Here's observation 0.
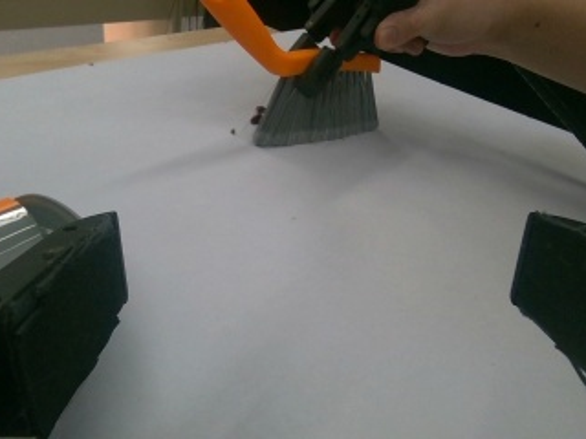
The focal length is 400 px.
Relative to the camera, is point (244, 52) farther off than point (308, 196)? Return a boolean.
True
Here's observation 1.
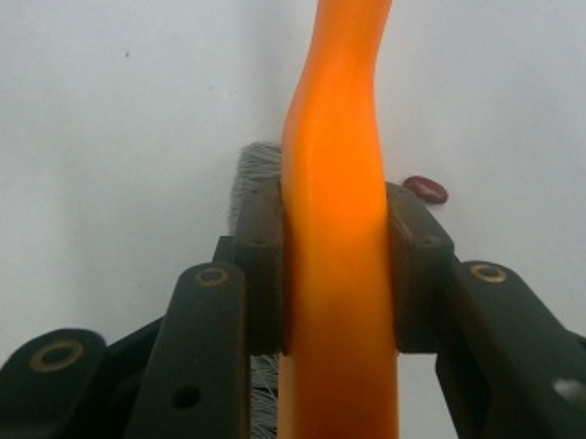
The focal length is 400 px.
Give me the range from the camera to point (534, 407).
About 4.6 cm.
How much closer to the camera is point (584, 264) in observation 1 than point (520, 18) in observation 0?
17.6 cm.
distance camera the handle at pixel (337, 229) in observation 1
About 8.5 cm.
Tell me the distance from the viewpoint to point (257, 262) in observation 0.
About 23.4 cm.
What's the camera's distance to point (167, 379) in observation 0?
About 16.8 cm.
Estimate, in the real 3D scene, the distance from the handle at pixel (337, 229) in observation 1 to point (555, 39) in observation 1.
About 15.3 cm.
